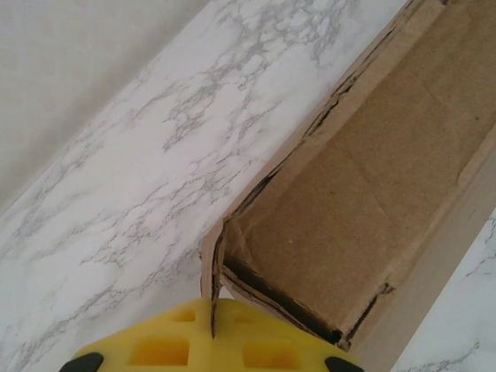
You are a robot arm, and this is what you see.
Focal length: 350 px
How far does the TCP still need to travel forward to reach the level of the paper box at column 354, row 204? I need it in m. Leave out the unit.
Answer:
0.016
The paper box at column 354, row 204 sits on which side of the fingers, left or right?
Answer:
right
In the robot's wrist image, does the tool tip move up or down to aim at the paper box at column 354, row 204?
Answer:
up
